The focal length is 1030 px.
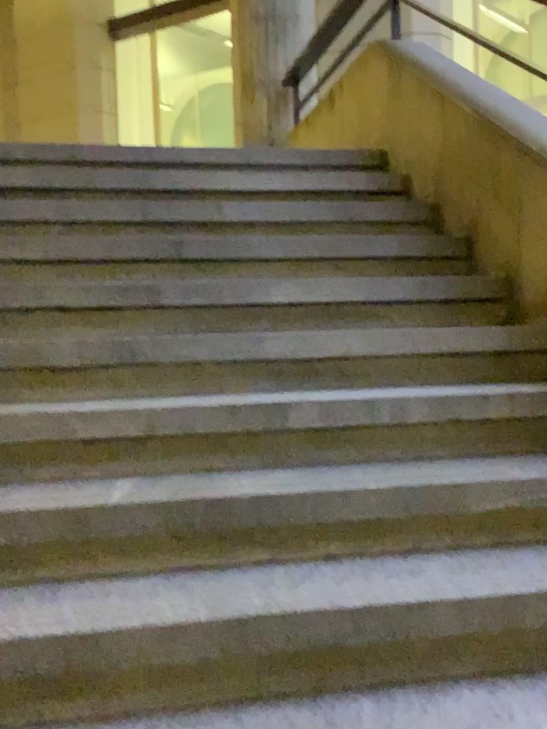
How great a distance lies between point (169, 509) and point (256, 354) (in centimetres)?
73

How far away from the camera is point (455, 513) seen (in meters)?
2.12

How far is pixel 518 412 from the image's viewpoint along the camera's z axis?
254cm

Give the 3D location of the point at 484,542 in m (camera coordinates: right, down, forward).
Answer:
(0.43, 0.36, 2.06)

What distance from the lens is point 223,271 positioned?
3.12 meters

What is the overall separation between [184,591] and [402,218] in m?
2.27

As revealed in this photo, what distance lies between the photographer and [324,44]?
4.98 metres

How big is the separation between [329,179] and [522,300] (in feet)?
4.13

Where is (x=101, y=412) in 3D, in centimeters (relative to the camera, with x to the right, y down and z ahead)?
(-39, 11, 235)

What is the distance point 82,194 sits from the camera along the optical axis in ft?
12.0

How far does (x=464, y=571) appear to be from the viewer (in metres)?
1.81

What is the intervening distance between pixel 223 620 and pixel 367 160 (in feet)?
9.62

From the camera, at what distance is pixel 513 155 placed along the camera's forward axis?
3074mm

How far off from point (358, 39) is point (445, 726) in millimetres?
3808

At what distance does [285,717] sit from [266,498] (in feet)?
1.77

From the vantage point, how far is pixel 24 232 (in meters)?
3.27

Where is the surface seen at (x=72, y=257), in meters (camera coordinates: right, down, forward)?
(-0.60, -0.32, 3.11)

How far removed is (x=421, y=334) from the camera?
2.79m
